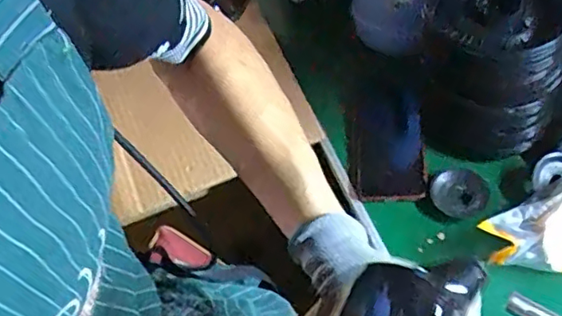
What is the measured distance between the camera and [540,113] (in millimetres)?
575

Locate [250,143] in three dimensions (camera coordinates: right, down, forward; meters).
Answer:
(-0.020, -0.010, 0.394)

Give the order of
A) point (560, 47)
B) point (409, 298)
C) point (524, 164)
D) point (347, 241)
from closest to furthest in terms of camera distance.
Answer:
point (409, 298) → point (347, 241) → point (560, 47) → point (524, 164)

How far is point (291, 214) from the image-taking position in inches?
14.75

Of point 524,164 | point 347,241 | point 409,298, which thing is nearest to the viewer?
point 409,298

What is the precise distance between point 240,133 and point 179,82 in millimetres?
68

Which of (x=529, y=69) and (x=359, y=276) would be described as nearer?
(x=359, y=276)

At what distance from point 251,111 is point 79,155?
0.117 metres

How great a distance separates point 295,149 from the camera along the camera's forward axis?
1.253 feet

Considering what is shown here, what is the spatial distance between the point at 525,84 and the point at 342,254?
280 mm

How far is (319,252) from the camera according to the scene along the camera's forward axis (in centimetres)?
35.1

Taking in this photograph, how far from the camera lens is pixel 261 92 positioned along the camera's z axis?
1.302 ft

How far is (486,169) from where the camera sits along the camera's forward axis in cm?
60.1

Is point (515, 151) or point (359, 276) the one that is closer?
point (359, 276)

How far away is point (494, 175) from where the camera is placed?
1.963ft

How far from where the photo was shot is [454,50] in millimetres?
550

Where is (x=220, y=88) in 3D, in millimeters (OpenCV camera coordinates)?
(-42, -49, 401)

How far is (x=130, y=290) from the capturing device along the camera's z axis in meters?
0.395

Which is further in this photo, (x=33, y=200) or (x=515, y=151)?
(x=515, y=151)

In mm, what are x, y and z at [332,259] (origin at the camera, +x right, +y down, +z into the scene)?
(32, 61, 342)

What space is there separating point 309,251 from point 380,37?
1.281 feet
